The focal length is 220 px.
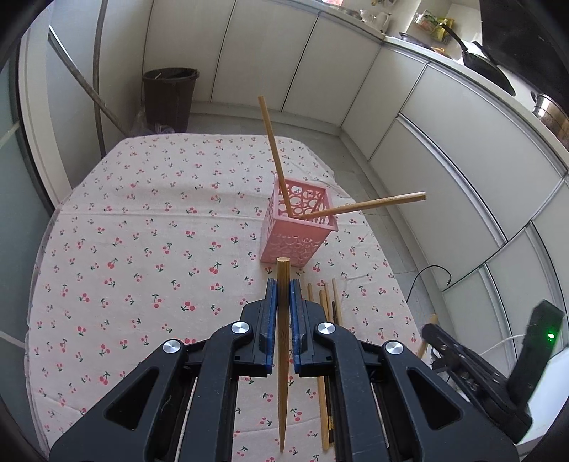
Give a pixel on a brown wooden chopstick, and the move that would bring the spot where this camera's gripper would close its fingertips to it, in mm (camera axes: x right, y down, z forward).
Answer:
(283, 355), offset (0, 37, -17)

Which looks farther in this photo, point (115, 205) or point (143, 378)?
point (115, 205)

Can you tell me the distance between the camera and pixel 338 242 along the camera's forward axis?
0.379 m

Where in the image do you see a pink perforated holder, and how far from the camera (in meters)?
(297,227), 0.250 meters

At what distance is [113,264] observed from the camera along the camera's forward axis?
23.0 cm

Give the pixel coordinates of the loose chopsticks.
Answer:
[327,313]

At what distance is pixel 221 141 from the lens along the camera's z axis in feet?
1.477

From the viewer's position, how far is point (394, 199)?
19.9 cm

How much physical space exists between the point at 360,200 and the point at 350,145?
472 mm

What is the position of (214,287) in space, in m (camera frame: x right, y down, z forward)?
(-0.089, 0.071, 0.265)

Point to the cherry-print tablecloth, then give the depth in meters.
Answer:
(142,227), 0.278 meters

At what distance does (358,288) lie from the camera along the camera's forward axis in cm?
33.1

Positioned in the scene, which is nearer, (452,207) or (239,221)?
(239,221)

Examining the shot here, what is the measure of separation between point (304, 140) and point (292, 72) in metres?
0.398

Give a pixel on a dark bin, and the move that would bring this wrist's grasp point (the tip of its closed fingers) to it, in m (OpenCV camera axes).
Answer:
[169, 100], offset (-0.458, -0.564, 0.544)

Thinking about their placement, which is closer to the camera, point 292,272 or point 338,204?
point 292,272

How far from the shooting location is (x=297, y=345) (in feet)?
0.240

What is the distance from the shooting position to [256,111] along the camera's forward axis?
1.092 meters

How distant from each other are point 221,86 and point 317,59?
20.37 inches

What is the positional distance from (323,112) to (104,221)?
1253 mm

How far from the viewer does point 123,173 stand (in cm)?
32.3

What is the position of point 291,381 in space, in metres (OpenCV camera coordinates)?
(0.008, 0.179, 0.218)
